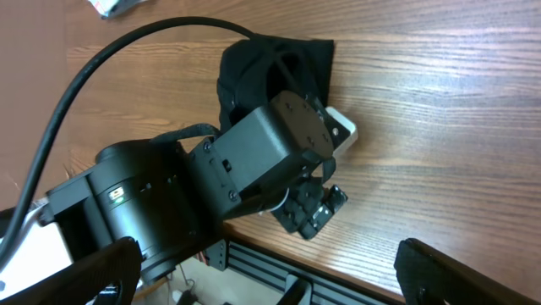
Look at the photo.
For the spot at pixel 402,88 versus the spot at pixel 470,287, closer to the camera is the spot at pixel 470,287.
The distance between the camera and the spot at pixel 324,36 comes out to 407 mm.
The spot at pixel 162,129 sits 615 mm from the camera.
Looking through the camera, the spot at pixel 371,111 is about 384 mm away.
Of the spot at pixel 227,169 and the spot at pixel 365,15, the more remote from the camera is the spot at pixel 365,15.
